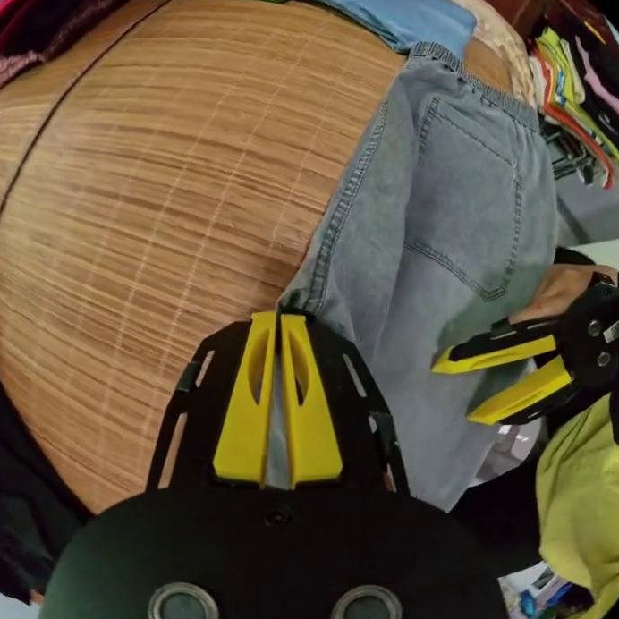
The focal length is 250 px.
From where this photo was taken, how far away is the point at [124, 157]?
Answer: Around 24.6 cm.
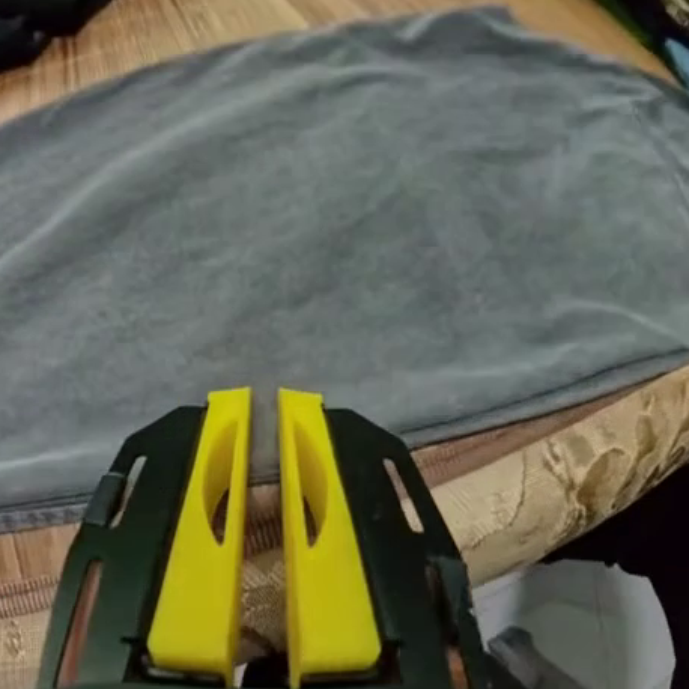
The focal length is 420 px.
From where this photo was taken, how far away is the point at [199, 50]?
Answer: Around 41.2 cm.
